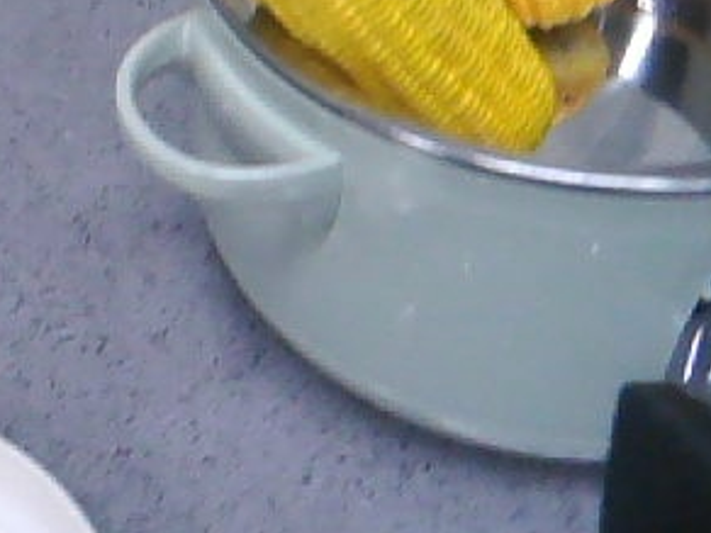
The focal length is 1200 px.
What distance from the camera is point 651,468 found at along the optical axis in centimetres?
11.3

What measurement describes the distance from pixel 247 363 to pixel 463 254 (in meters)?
0.127

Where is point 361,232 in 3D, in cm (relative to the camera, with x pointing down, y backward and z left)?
(-0.9, -31.7, -0.2)

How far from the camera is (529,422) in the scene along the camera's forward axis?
1.132ft

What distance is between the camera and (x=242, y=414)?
39.7 centimetres

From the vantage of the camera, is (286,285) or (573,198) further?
(286,285)

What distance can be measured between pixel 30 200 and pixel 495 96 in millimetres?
196

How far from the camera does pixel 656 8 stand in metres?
0.456

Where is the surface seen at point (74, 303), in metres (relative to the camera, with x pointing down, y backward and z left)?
(0.013, -0.424, 0.099)

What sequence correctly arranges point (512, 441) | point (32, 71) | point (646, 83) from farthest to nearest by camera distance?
point (32, 71)
point (646, 83)
point (512, 441)

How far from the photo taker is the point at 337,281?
33.8 centimetres

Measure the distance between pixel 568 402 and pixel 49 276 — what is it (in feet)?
0.639

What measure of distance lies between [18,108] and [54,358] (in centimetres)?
13.0

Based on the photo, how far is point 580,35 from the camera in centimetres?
44.2

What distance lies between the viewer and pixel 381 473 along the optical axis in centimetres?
38.6

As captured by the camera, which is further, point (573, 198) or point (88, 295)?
point (88, 295)

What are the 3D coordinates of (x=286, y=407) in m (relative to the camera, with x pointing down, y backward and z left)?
(0.046, -0.399, 0.023)

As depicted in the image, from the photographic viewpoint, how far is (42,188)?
0.458 m

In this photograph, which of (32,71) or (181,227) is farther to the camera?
(32,71)

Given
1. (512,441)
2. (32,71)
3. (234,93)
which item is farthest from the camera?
(32,71)

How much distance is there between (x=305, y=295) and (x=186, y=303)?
0.277 ft

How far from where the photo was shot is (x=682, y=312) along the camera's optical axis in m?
0.308

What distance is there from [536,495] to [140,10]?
0.908 feet
